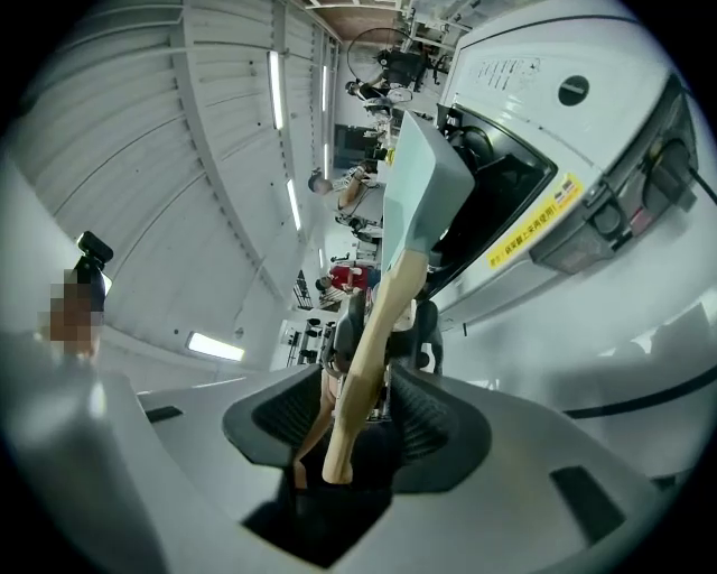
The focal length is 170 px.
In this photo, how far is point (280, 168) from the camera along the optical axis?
9.462 feet

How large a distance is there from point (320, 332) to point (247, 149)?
11.669 ft

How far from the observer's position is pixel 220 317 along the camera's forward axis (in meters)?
2.182

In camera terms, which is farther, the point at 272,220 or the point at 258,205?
the point at 272,220

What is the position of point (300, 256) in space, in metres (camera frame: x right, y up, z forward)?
(-1.514, 0.757, 4.298)

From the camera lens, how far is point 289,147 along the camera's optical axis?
271.1cm

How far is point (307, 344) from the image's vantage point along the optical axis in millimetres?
3393

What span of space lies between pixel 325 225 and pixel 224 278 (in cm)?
283.3

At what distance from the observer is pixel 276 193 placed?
3.031m

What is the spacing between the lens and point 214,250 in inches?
75.15

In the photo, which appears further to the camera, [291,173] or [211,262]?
[291,173]

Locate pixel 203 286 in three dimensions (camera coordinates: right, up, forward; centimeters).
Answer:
(-207.0, -2.1, 179.8)

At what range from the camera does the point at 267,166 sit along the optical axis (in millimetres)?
2459

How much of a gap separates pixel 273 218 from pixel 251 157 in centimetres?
133.2

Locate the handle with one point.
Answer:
(375,326)

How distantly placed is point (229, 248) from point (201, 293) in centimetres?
80.0

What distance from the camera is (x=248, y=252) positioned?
8.863ft

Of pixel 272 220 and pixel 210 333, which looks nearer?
pixel 210 333
